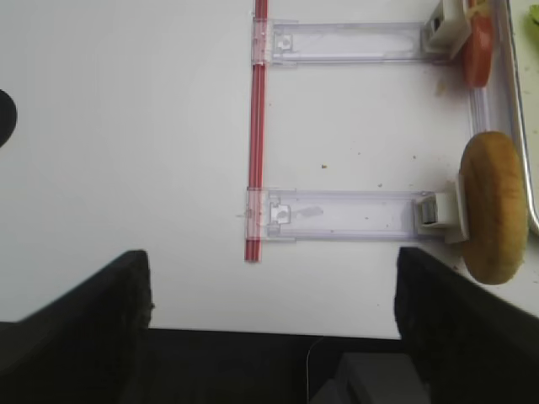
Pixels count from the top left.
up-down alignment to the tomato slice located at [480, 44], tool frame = Up: 5.6 cm
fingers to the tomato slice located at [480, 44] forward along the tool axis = 17.2 cm
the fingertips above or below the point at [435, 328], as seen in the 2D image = Above
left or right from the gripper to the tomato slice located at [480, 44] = Right
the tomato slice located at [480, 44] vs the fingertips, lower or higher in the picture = Higher
